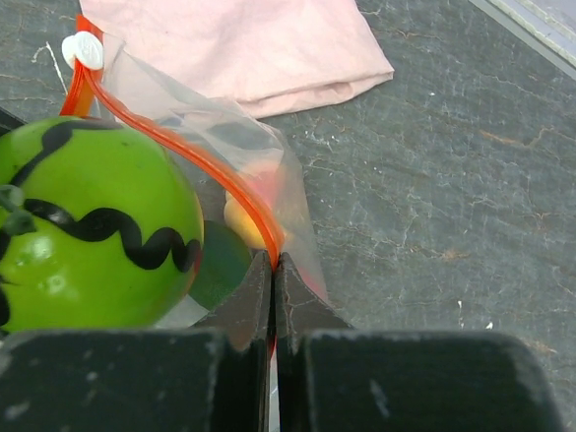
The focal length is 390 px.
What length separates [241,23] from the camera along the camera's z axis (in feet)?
1.306

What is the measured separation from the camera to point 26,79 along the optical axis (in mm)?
356

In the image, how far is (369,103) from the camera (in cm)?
45.4

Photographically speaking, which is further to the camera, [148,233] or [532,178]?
[532,178]

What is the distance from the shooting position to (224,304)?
0.308 feet

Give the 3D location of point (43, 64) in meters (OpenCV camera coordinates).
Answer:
(-0.236, -0.147, 0.362)

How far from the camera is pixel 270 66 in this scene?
0.397 meters

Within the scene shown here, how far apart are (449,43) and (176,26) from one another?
13.56 inches

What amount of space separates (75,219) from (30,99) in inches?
13.14

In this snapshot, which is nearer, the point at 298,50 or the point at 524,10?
the point at 298,50

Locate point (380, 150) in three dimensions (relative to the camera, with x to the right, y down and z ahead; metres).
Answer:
(0.107, -0.077, 0.449)

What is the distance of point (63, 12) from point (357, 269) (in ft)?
1.314

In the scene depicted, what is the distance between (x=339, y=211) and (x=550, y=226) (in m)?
0.295

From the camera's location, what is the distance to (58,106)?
0.360 metres

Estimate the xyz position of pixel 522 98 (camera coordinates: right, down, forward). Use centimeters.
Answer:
(31.6, -15.8, 52.0)

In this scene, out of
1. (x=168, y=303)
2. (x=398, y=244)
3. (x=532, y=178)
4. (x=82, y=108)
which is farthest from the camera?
(x=532, y=178)

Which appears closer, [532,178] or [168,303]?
[168,303]

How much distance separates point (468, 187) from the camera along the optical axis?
47.4 cm

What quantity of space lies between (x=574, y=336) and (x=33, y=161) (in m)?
0.597

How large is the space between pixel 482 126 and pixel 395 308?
0.864 feet

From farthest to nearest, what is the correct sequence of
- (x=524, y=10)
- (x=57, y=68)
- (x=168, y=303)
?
1. (x=524, y=10)
2. (x=57, y=68)
3. (x=168, y=303)

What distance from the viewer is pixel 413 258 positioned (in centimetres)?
43.9

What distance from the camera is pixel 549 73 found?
21.32 inches
